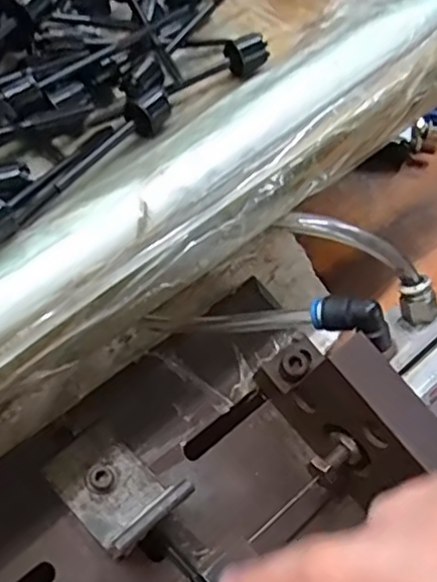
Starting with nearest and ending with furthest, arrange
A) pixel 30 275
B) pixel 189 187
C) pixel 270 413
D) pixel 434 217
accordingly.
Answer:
pixel 30 275, pixel 189 187, pixel 270 413, pixel 434 217

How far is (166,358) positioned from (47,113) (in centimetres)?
11.6

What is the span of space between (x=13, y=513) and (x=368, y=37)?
292mm

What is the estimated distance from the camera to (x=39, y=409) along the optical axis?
299 mm

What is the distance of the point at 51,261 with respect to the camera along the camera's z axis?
0.727 feet

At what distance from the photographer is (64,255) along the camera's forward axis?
224mm

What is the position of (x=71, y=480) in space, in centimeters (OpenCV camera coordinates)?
(-6.2, 8.0, 26.9)

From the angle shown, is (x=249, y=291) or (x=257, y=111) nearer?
(x=257, y=111)

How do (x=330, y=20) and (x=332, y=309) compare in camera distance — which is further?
(x=330, y=20)

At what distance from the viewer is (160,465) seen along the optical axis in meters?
0.284

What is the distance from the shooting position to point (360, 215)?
1.479 feet

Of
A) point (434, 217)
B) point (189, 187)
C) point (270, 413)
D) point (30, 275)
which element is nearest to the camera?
point (30, 275)

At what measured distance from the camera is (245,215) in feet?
0.858

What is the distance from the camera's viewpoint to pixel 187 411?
0.298m

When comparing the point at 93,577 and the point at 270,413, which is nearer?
the point at 93,577

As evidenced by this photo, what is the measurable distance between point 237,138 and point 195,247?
48mm

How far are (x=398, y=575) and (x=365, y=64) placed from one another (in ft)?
0.743

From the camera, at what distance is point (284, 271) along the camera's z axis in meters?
0.365

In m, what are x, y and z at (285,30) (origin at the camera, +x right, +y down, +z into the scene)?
(0.033, -0.125, 0.332)

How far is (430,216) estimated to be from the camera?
1.477ft

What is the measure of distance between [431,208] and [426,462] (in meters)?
0.260

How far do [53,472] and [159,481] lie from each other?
0.148ft

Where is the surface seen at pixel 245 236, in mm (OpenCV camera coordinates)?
(11, -21, 264)
